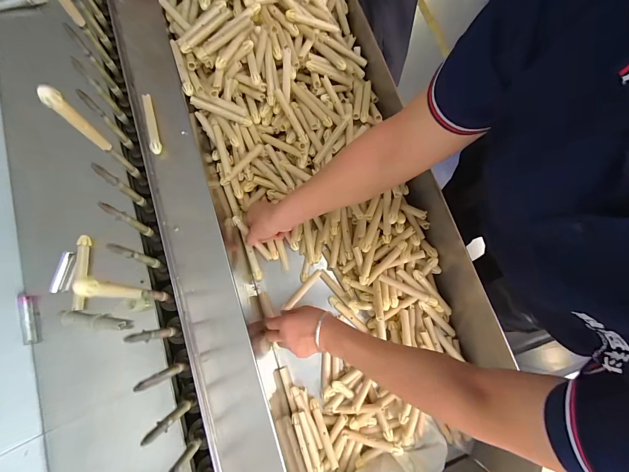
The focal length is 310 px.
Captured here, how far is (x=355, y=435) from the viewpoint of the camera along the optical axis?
0.558 metres

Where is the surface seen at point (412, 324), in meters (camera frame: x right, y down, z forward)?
(0.189, 0.170, 0.602)

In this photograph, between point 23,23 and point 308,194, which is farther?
point 23,23

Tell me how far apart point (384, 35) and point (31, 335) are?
936 millimetres

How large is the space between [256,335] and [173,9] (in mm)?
615

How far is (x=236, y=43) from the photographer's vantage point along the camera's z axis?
55.7cm

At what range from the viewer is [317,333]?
47.5 centimetres

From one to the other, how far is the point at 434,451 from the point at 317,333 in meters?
0.327

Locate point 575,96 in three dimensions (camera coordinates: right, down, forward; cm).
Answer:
(17.8, -9.5, 21.3)

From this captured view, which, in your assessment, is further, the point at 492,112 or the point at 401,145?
the point at 401,145

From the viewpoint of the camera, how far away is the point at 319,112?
59.8 centimetres

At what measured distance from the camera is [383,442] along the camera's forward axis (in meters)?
0.550

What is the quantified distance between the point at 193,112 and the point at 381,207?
1.285 ft

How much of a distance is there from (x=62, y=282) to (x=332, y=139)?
49.4cm

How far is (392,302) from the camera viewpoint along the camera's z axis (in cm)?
59.1

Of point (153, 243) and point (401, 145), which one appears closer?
point (401, 145)

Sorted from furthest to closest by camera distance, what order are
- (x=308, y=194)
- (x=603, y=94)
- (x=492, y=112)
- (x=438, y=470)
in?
1. (x=438, y=470)
2. (x=308, y=194)
3. (x=492, y=112)
4. (x=603, y=94)

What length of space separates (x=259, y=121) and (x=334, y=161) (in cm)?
25.0

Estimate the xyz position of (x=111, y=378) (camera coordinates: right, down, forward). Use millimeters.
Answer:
(-404, 284, 622)

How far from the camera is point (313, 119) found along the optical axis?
0.602 metres

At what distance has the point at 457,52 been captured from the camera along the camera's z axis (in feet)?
0.973

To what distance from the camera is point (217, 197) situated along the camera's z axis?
0.612 metres

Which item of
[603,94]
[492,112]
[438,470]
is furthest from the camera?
[438,470]
